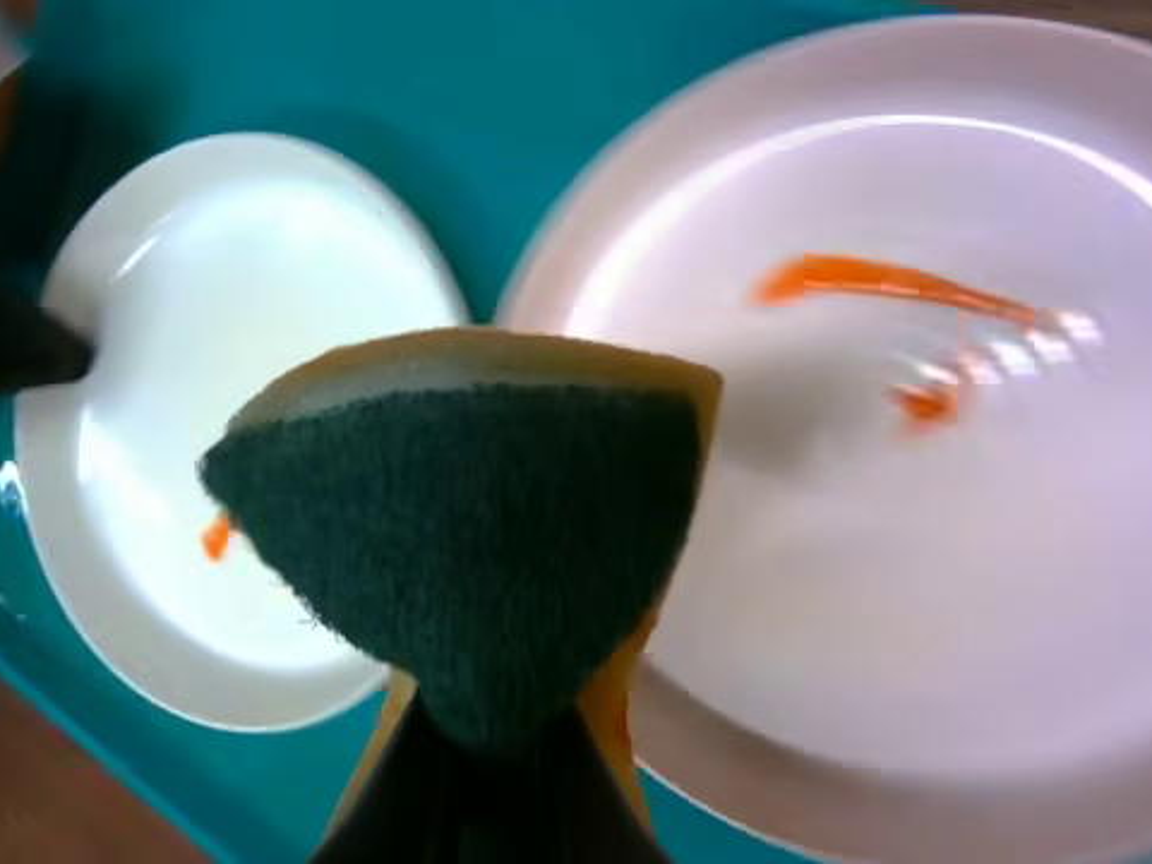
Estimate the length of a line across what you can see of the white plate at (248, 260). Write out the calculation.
Real size ≈ 19.8 cm
Edges: (163, 706), (288, 139)
Size in pixels = √((288 − 163)² + (706 − 139)²) = 581 px
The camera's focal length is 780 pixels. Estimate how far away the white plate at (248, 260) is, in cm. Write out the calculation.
Depth = focal length × real size / size in pixels = 780 × 19.8 / 581 = 26.6 cm
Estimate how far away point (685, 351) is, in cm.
20.4
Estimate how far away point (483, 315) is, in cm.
23.1
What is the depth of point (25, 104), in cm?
30.7
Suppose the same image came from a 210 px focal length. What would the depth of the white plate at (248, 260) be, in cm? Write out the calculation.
Depth = focal length × real size / size in pixels = 210 × 19.8 / 581 = 7.2 cm
